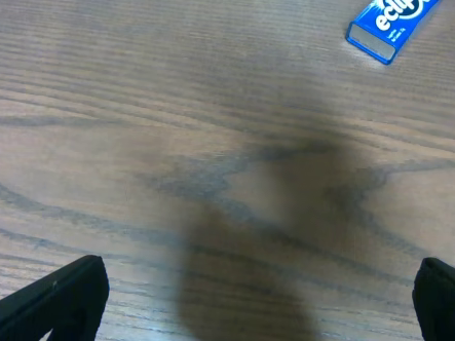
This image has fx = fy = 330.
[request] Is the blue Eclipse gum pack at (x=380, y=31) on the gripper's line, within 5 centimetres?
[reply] nope
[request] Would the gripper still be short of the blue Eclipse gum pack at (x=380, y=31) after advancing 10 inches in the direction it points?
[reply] nope
